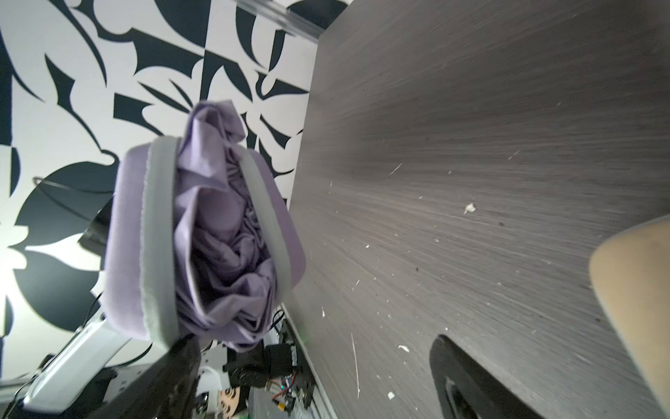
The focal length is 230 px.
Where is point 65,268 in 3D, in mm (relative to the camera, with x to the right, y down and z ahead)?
(-632, 131, 576)

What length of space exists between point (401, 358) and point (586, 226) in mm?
214

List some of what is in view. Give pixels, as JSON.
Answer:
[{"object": "lavender bunched-fabric umbrella", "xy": [224, 236]}]

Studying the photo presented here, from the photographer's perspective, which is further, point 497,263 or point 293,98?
point 293,98

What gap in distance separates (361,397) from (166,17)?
845mm

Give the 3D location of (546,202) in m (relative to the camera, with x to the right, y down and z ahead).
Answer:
(0.170, -0.006, 0.178)

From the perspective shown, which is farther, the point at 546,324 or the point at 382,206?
the point at 382,206

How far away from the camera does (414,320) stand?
27.2cm

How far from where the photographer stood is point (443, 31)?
0.29m

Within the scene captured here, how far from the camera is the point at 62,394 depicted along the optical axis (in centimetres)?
30.2

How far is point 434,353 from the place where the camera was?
0.09 m

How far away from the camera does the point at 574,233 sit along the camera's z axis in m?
0.16

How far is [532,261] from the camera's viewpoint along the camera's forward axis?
0.18 metres

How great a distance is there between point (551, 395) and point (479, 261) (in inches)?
3.68

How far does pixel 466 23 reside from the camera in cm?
26.0

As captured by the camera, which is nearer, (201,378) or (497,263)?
(497,263)

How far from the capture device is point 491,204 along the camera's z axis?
213 mm
